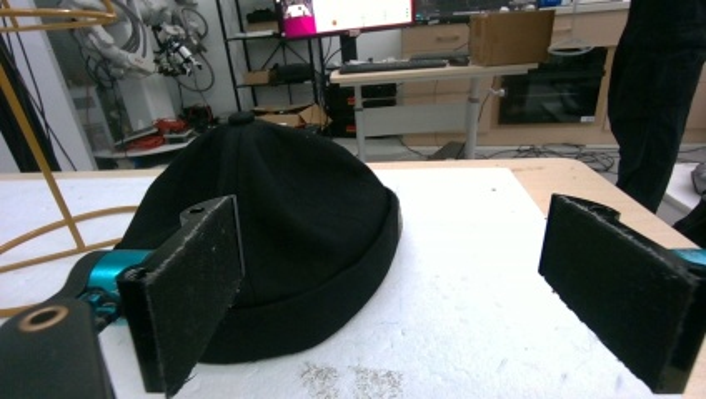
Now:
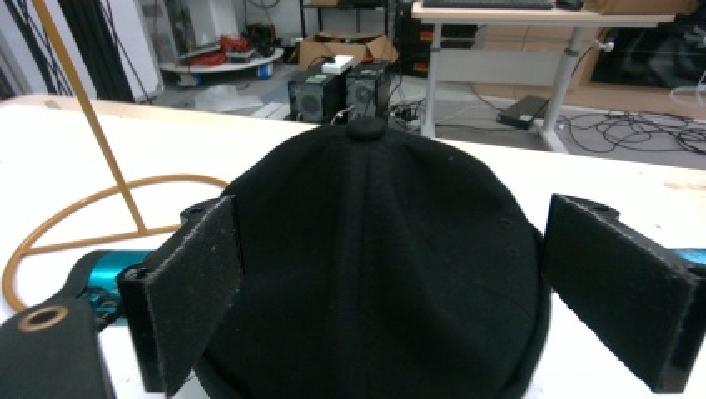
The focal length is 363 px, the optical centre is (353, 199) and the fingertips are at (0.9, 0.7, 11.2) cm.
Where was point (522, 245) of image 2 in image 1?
[374, 196]
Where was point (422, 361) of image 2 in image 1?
[288, 251]
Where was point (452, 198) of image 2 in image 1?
[314, 165]
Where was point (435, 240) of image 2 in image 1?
[300, 189]
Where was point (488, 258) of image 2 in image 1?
[344, 201]
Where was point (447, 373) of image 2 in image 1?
[306, 257]
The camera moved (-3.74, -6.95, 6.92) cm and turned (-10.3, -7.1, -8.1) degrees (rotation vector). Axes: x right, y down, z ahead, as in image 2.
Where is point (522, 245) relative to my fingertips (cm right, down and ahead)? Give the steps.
In image 1: (374, 196)
Lens distortion: small
Corrected for the turn = (374, 196) rotated by (10.3, 7.1, 8.1) degrees = (425, 136)
Disparity in y = 136 - 245 = -109 px
Pixels from centre = 136 - 199 = -63 px
Depth = (focal length * move down - pixels from centre * move ahead) / disparity = (363 * (-6.95) - (-63) * 6.92) / (-109) = (-2522.85 - (-435.96)) / (-109) = -2086.89 / (-109) = 19.1 cm
Right of the camera = (x - centre x) * depth / focal length = (522 - 353) * 19.1 / 363 = 8.9 cm
Down from the camera = (y - centre y) * depth / focal length = (245 - 199) * 19.1 / 363 = 2.4 cm
Offset = (right, down, depth) - fingertips = (8.9, 2.4, 19.1) - (0.9, 0.7, 11.2) = (8.0, 1.7, 7.9) cm
Between the fingers? no
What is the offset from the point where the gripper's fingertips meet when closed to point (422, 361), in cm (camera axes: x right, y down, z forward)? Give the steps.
In image 1: (288, 251)
Lens distortion: small
Corrected for the turn = (288, 251) rotated by (10.3, 7.1, 8.1) degrees = (332, 179)
Disparity in y = 179 - 361 = -182 px
Pixels from centre = 179 - 199 = -20 px
Depth = (focal length * move down - pixels from centre * move ahead) / disparity = (363 * (-6.95) - (-20) * 6.92) / (-182) = (-2522.85 - (-138.4)) / (-182) = -2384.45 / (-182) = 13.1 cm
Right of the camera = (x - centre x) * depth / focal length = (422 - 353) * 13.1 / 363 = 2.5 cm
Down from the camera = (y - centre y) * depth / focal length = (361 - 199) * 13.1 / 363 = 5.8 cm
Offset = (right, down, depth) - fingertips = (2.5, 5.8, 13.1) - (0.9, 0.7, 11.2) = (1.6, 5.1, 1.9) cm
Between the fingers? no
